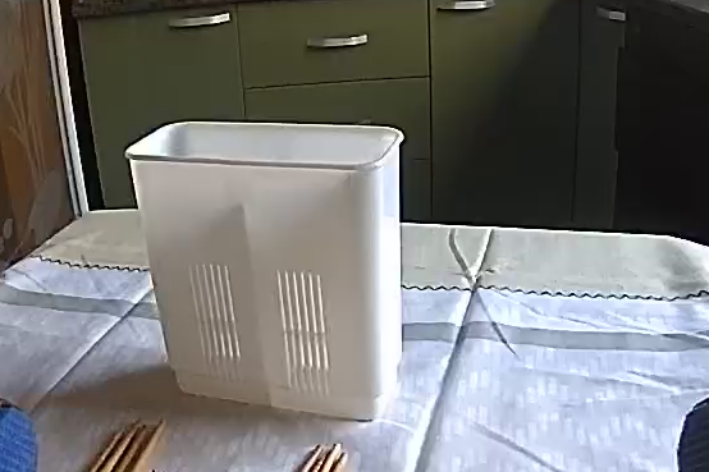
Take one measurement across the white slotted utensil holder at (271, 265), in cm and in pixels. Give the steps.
Physical span ≈ 16.7 cm
Edge pixels: (262, 406), (266, 123)
Span in the image = √((266 - 262)² + (406 - 123)²) = 283 px
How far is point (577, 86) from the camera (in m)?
2.01
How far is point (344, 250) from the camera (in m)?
0.40
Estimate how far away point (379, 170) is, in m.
0.39
